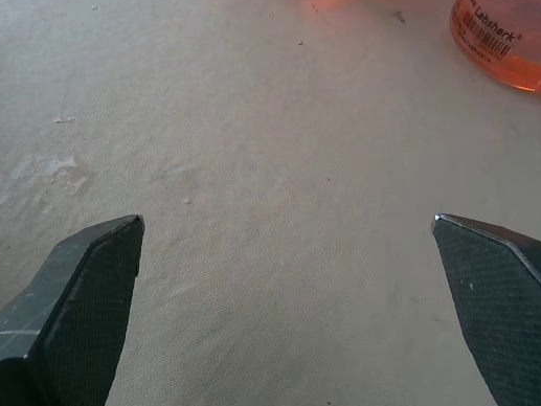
[request] How far back from the lens is the spot at pixel <313, 100>?
[reply] 0.173m
[request] What is the depth value of the spot at pixel <42, 150>?
[reply] 0.139m
[request] Figure out whether the spot at pixel <493, 17> or the spot at pixel <486, 255> is nearer the camera.
[reply] the spot at pixel <486, 255>
[request] What distance separates the spot at pixel <143, 3> from the camera?
[reply] 0.186m
[request] What distance separates the spot at pixel <502, 334> from the camera?
[reply] 0.075m
[request] Estimate the camera's range to the spot at pixel <295, 122>.
[reply] 0.165m
[request] Taking depth into account, what's the distance between the spot at pixel <295, 122> and the spot at pixel <42, 150>?
[reply] 0.093m
